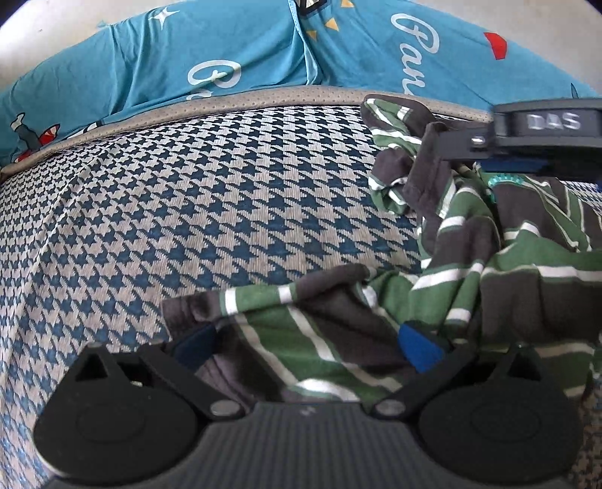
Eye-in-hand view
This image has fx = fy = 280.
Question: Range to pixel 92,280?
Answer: approx. 17.1 cm

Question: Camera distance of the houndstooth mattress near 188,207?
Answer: approx. 21.5 cm

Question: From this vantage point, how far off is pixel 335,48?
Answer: approx. 30.0 cm

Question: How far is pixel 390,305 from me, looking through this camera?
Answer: approx. 15.9 cm

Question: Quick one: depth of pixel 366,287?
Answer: approx. 16.4 cm

